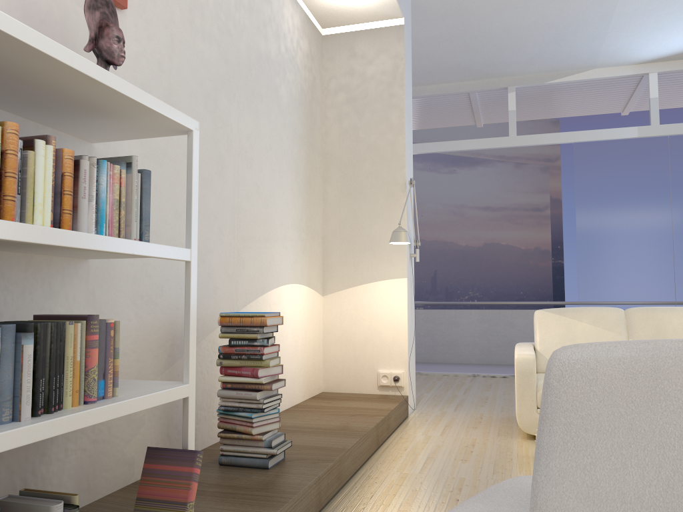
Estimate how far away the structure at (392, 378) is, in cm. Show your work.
Edge pixels: (378, 378), (403, 379)
Actual size ≈ 20.1 cm
Size in the image = √((403 - 378)² + (379 - 378)²) = 25 px
Focal length ≈ 590 px
Distance = focal length × actual size / size in the image = 590 × 20.1 / 25 = 474.4 cm
